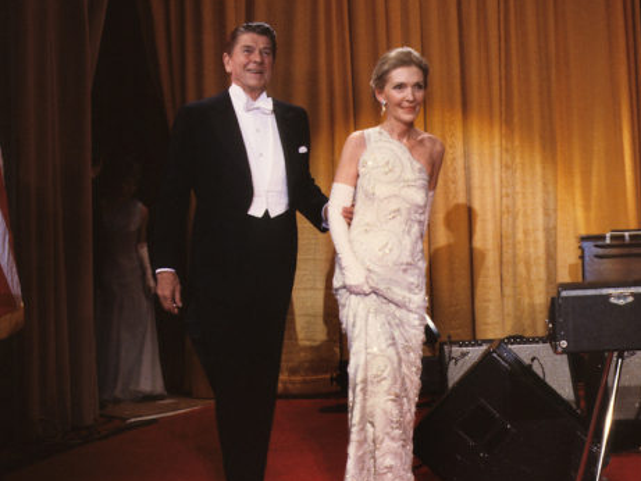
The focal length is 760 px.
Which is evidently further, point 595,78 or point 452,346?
point 595,78

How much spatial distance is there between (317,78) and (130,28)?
1816mm

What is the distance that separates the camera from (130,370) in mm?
5874

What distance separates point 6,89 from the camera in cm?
453

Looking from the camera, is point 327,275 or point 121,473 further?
point 327,275

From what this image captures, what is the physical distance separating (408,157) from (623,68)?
4092mm

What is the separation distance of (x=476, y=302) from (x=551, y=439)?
2910mm

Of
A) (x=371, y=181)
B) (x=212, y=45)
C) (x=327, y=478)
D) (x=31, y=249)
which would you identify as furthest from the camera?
(x=212, y=45)

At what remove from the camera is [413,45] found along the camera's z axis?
6262 millimetres

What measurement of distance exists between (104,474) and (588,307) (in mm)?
2545

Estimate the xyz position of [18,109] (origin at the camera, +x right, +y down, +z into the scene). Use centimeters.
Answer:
(-178, -78, 451)

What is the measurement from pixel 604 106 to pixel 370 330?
4262 mm

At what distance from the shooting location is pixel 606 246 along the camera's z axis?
4876 mm

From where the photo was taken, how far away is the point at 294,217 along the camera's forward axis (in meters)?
2.97

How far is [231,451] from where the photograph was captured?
278 cm

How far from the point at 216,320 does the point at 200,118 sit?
75 cm

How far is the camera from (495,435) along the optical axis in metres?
3.33

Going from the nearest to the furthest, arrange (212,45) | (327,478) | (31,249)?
(327,478)
(31,249)
(212,45)

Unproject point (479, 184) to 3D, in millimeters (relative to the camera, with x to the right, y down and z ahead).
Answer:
(1303, -462, 6225)

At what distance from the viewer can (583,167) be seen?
6239 mm

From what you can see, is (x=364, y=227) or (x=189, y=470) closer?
(x=364, y=227)

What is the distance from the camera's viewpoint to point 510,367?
335 cm

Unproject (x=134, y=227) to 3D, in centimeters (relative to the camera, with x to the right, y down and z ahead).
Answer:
(-145, -10, 591)
